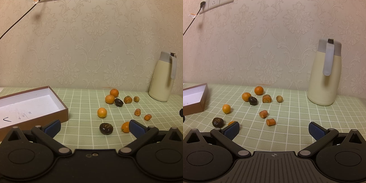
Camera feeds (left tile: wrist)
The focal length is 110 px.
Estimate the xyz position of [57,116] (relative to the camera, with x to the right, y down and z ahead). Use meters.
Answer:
(-0.099, 0.071, 0.286)

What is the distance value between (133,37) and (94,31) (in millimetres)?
209

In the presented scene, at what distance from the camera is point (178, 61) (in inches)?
20.90

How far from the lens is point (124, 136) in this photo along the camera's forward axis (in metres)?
0.27

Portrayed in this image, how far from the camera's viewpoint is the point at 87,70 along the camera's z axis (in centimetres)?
54.0

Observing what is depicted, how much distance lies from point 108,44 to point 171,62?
335 millimetres

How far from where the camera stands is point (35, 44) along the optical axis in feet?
1.50

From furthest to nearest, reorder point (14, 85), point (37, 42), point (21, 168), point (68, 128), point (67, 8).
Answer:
1. point (14, 85)
2. point (37, 42)
3. point (67, 8)
4. point (68, 128)
5. point (21, 168)

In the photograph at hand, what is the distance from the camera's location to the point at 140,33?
1.537ft

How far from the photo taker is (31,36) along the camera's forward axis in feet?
1.44

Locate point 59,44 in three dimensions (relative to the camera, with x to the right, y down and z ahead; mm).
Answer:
(-164, -234, 476)

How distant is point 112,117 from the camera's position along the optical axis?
35.0cm

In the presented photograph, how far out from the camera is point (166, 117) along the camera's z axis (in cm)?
35.4

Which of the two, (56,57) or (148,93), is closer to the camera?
(56,57)

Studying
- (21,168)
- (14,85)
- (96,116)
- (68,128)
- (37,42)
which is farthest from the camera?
(14,85)

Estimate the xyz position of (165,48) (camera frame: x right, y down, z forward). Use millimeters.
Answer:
(459, -276, 499)

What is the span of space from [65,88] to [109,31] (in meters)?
0.37

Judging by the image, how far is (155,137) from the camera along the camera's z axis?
0.248ft

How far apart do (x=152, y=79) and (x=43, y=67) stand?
1.988 ft

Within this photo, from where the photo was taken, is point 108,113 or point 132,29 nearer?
point 108,113

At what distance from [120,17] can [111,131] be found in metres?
0.53

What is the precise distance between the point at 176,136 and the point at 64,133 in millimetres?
266

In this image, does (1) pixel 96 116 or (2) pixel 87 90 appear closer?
(1) pixel 96 116
